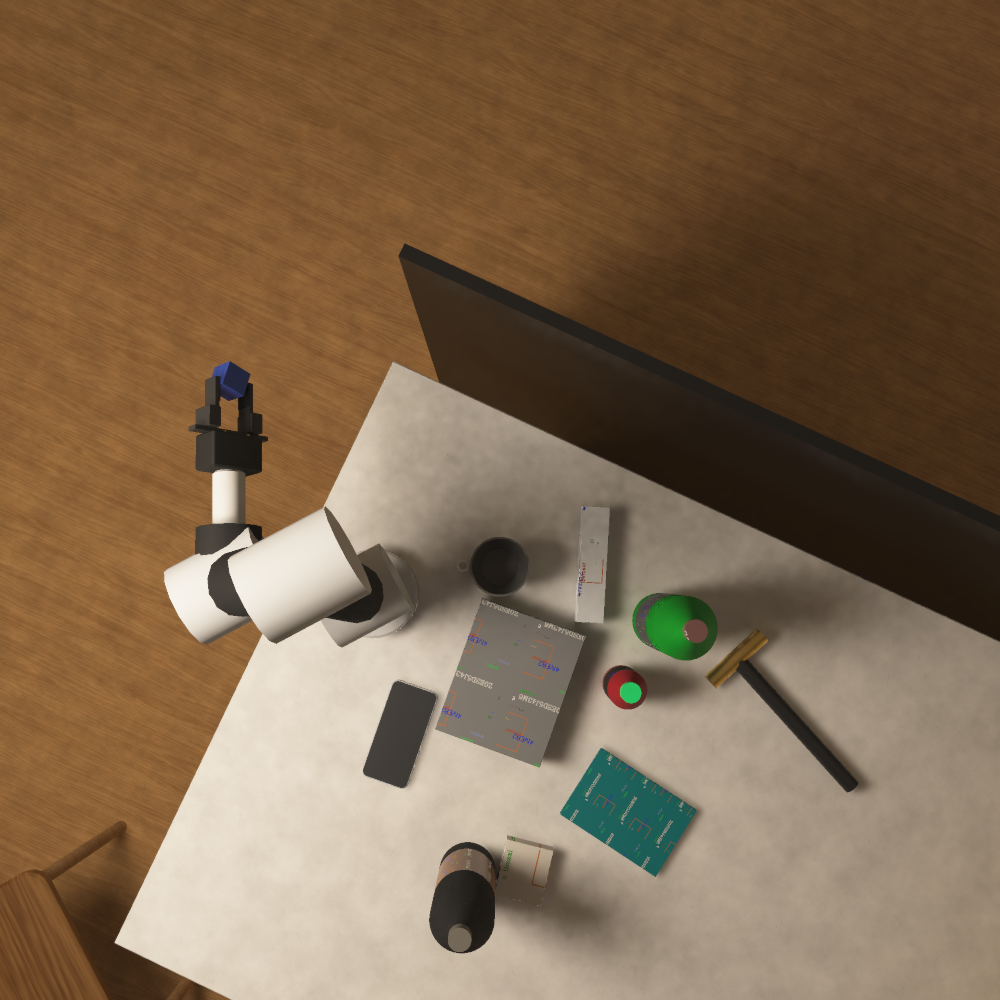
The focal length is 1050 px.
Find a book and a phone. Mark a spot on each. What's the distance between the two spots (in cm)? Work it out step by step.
Book: pixel (628, 812), depth ≈ 162.9 cm
Phone: pixel (399, 734), depth ≈ 164.1 cm
Difference in the image plane ≈ 37.6 cm
Depth difference = 164.1 - 162.9 = 1.2 cm
Distance = √(difference in the image plane² + depth difference²) = √(37.6² + 1.2²) = 37.6 cm
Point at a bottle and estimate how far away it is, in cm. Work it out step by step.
Position in the image: (675, 625)
Edges: (662, 651), (688, 596)
Size in the image = √((688 - 662)² + (651 - 596)²) = 61 px
Real size ≈ 8.3 cm
Distance from the camera = focal length · real size / size in the image = 1050 · 8.3 / 61 = 142.9 cm
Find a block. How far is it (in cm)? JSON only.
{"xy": [231, 380], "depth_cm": 131.8}
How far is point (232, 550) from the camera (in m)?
1.25
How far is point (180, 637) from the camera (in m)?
2.51
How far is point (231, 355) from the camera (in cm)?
256.1
